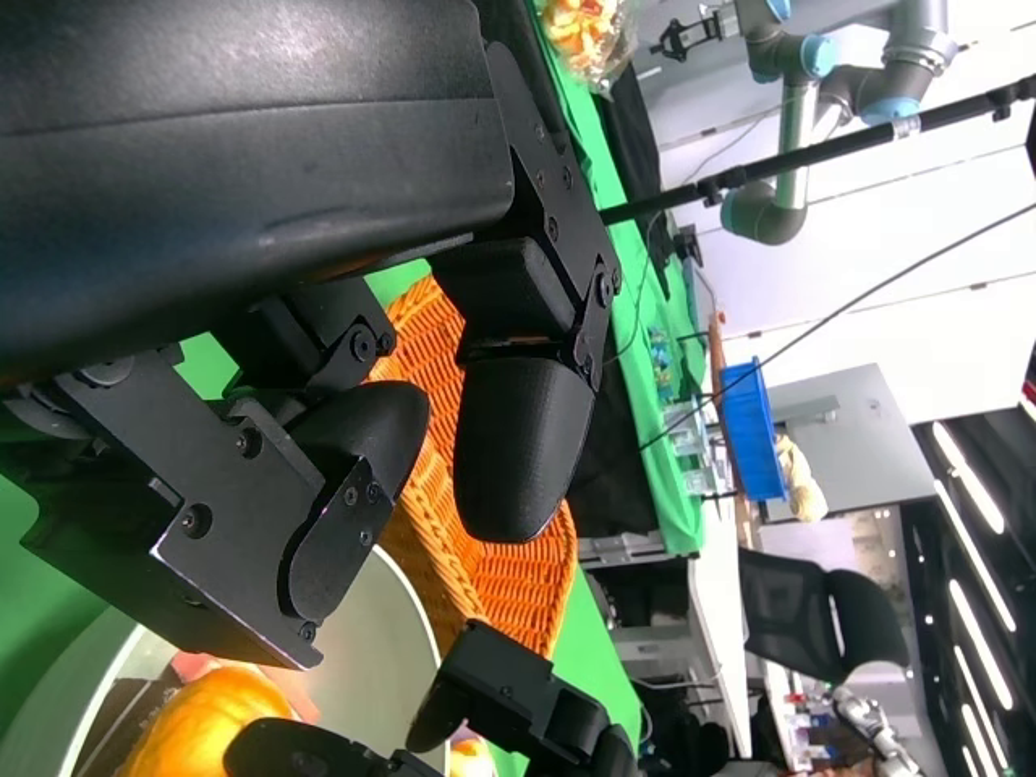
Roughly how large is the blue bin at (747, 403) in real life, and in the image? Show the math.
Physical size: about 26.0 cm
Edges: (737, 365), (764, 498)
Size in pixels = sqrt((764 - 737)^2 + (498 - 365)^2) = 136 px
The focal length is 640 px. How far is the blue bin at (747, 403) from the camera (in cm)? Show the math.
Distance = focal length * physical size / size in pixels = 640 * 26.0 / 136 = 122.4 cm
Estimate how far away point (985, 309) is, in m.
2.029
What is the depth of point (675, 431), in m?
1.148
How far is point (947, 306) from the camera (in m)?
2.047
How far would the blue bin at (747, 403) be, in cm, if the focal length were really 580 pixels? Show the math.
Distance = focal length * physical size / size in pixels = 580 * 26.0 / 136 = 110.9 cm
